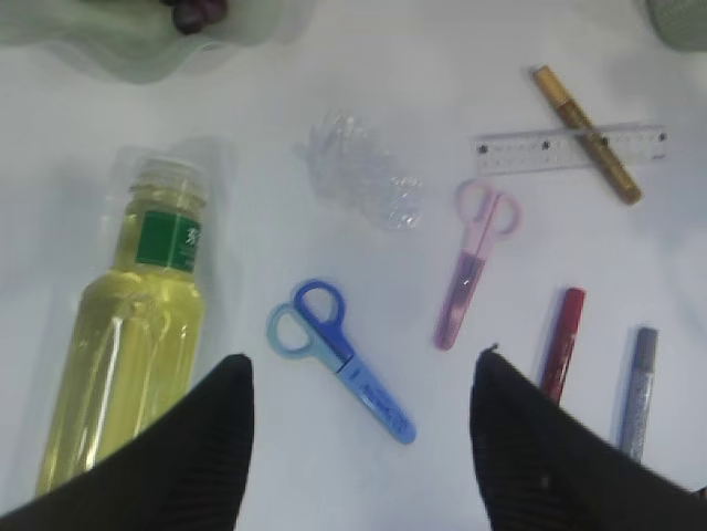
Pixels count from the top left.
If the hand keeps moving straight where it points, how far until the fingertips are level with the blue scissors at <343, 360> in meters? The blue scissors at <343, 360> are 0.193 m ahead.
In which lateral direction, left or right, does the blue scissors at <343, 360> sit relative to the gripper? Left for the blue scissors at <343, 360>.
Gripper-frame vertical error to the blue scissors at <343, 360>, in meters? Shift 0.116 m down.
